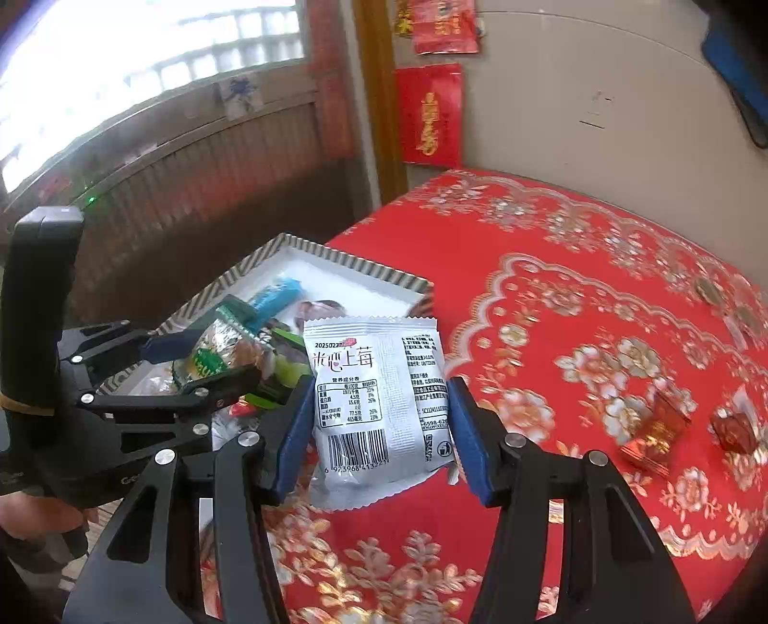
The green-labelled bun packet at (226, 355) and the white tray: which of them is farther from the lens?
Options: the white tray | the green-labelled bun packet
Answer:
the white tray
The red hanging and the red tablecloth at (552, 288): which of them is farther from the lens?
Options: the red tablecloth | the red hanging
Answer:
the red hanging
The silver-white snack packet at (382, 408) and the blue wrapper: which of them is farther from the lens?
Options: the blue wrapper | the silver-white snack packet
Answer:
the blue wrapper
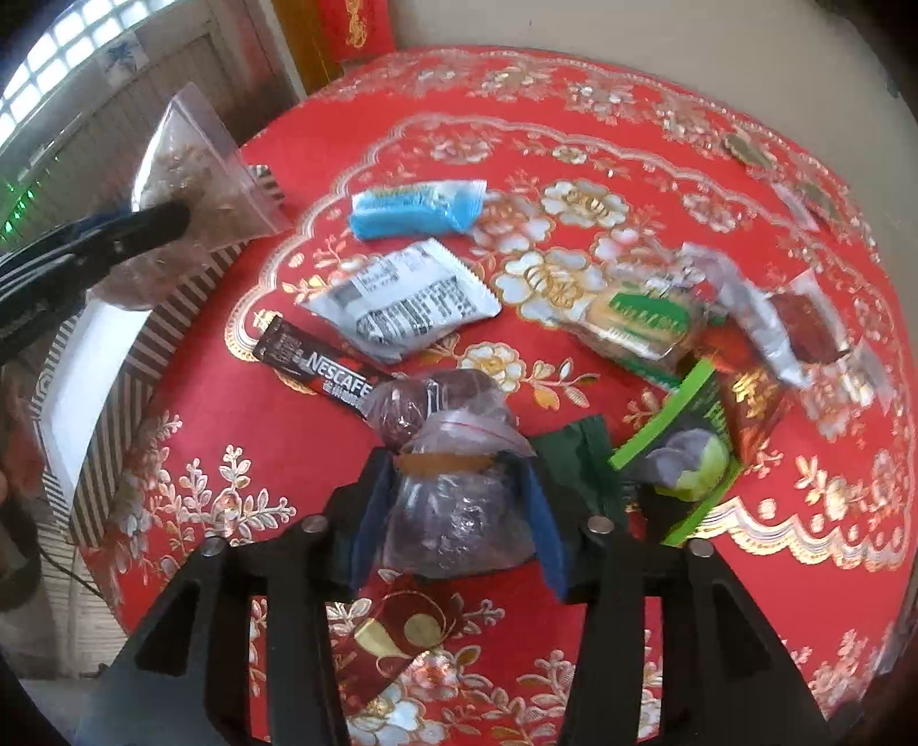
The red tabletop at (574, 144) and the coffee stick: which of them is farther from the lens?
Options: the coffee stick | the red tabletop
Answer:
the red tabletop
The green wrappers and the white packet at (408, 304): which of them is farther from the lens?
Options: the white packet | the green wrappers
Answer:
the white packet
